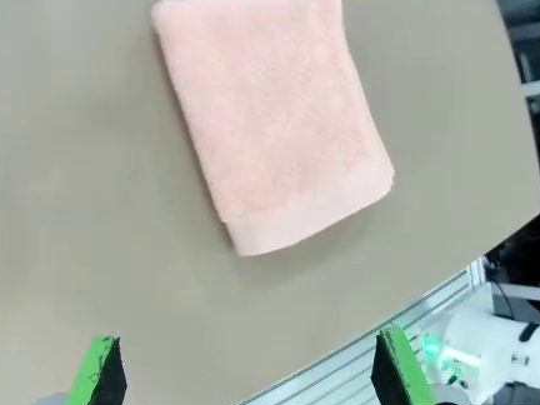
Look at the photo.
**For this image, is pixel (523,3) less than 300 centimetres away from the camera?**
Yes.

**If I'm looking through this camera, how far away is pixel (334,139) in cm?**
Approximately 44.7 centimetres.

**distance camera pixel (79,154)
[cm]**
Roughly 37.5 centimetres.

